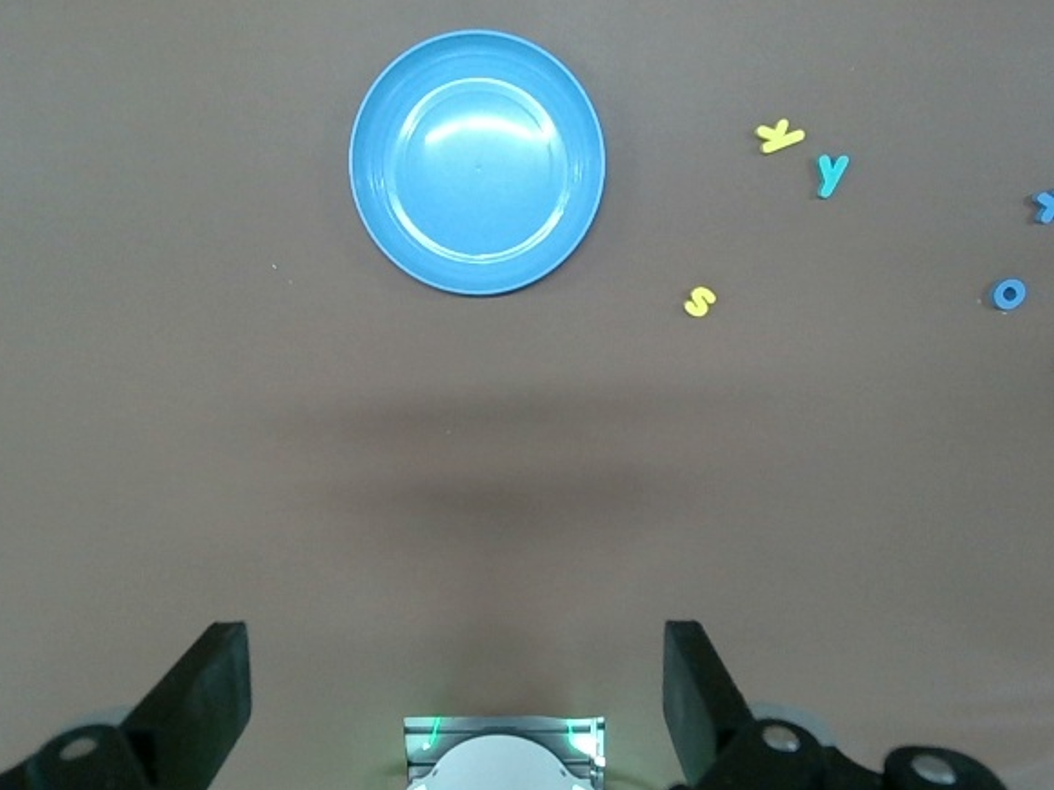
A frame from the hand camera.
<question>How broad is the blue plate located at (475,149)? In millimetres, please. Return JSON.</question>
<answer>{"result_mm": 196}</answer>
<question>depth from camera for the blue plate located at (475,149)
In millimetres, please. Return JSON.</question>
<answer>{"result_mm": 555}</answer>
